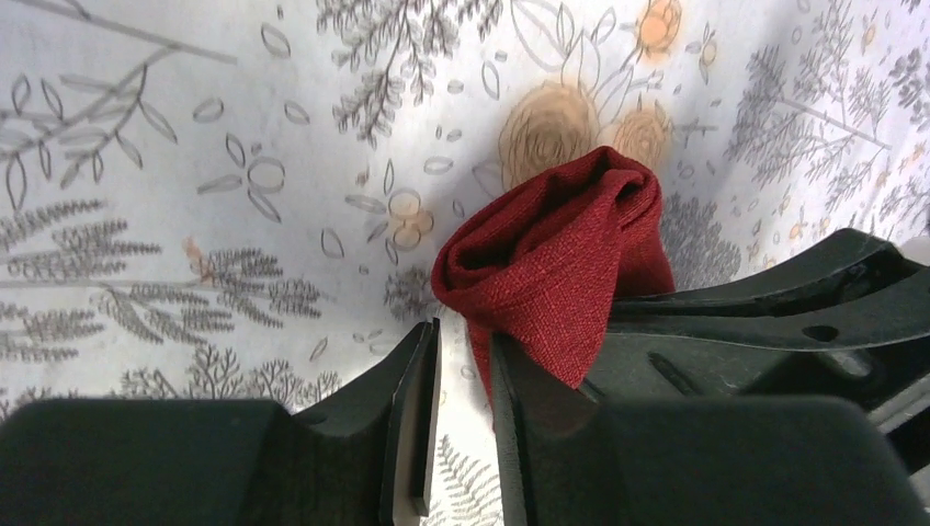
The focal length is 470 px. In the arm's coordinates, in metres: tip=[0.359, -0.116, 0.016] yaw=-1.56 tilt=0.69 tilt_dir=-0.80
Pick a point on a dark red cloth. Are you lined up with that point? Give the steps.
Dark red cloth: at (556, 251)
Where the gripper would land if lowered vertically: (460, 327)
Error right in the image ≈ 0.013 m
Error up in the image ≈ 0.033 m
Image right, in the arm's axes = (cos(yaw), sin(yaw)) = (cos(-1.56), sin(-1.56)) = (0.011, -1.000)
Image up, in the arm's axes = (-sin(yaw), cos(yaw)) = (1.000, 0.011)
Move = error right × image right + error up × image up = 0.013 × (0.011, -1.000) + 0.033 × (1.000, 0.011) = (0.033, -0.013) m
Target = tip + move = (0.359, -0.116) + (0.033, -0.013) = (0.392, -0.129) m
Length of the move = √(0.033² + (-0.013)²) = 0.035 m
Lined up (within 0.02 m)? 0.035 ≥ 0.02, so no
